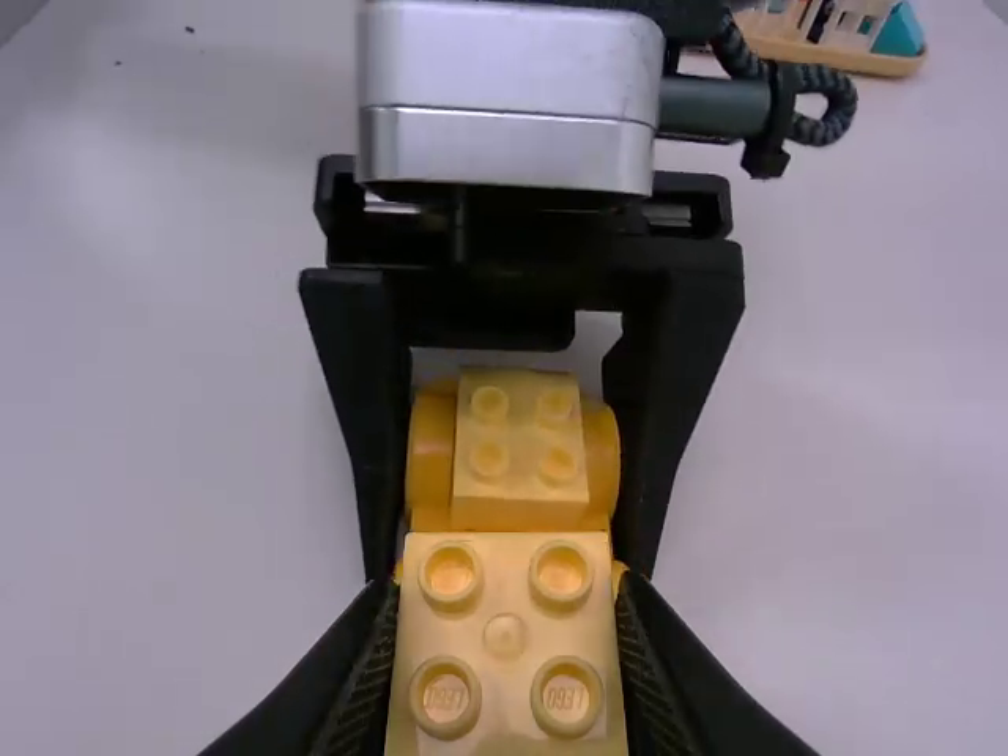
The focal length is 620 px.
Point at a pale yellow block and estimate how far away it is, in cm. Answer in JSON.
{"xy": [520, 471], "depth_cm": 14.5}
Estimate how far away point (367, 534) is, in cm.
14.6
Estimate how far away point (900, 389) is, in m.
0.230
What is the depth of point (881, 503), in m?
0.198
